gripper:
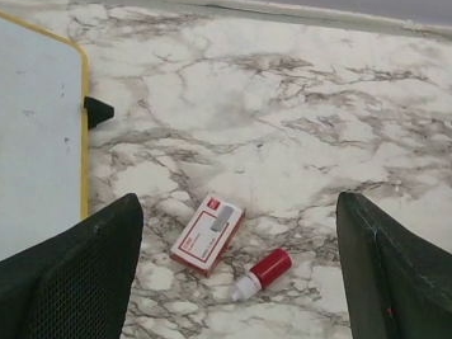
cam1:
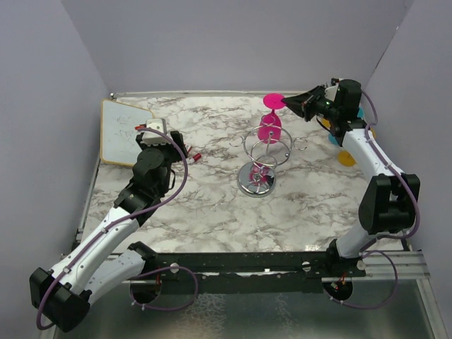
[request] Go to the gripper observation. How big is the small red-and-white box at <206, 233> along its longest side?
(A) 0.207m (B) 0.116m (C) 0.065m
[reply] C
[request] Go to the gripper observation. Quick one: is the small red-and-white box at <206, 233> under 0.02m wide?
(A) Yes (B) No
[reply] B
